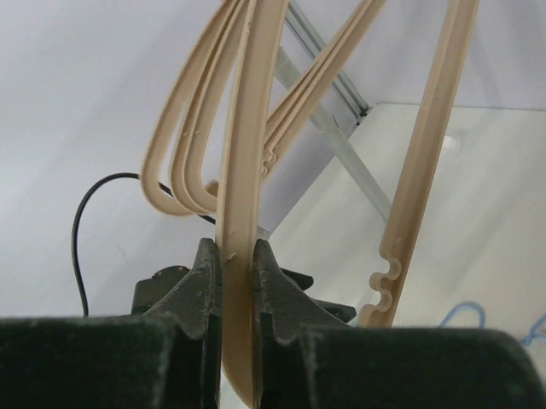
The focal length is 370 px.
Operator: Need depth of the spot at pixel (382,16) from the camera. I need it in inches. No need to be exact. Tell me briefly.
Robot: Somewhere near 25 inches.
Operator: I'd like the distance from the camera to the spot at pixel (36,128). I need it in inches. No need to be exact. Tell me briefly.
Robot: 24 inches or so.
Operator: Between the spot at pixel (253,273) and the spot at pixel (86,188), which is at greater depth? Tell me briefly.
Robot: Looks like the spot at pixel (86,188).
Operator: Which lies at a shorter distance from the camera: the spot at pixel (73,115) or the spot at pixel (486,210)? Tell me briefly.
Robot: The spot at pixel (486,210), it seems.
Operator: I want to know how far the spot at pixel (21,58) is from the camera. I need it in inches. No need to be exact. Tell me briefly.
Robot: 23 inches or so.
